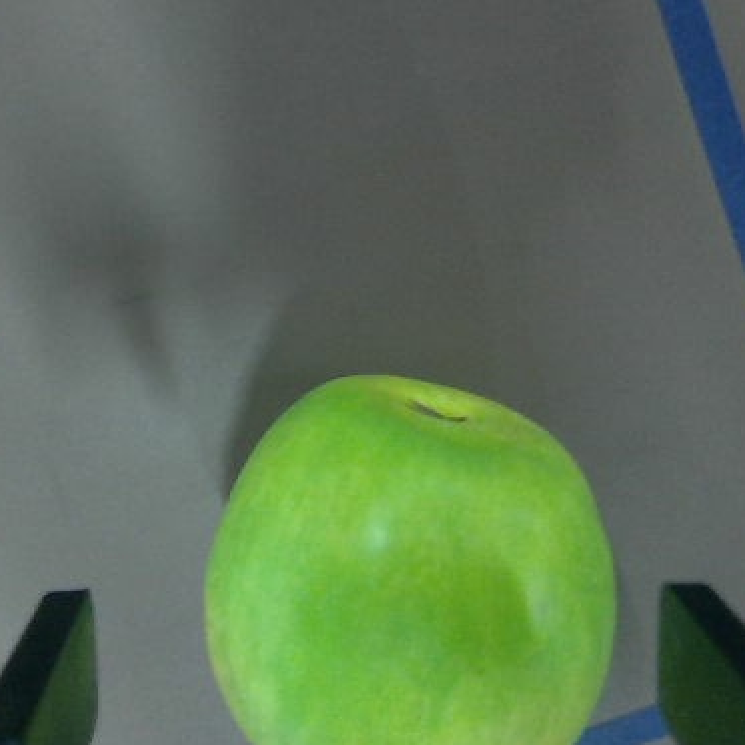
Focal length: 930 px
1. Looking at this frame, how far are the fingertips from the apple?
1.0 centimeters in a straight line.
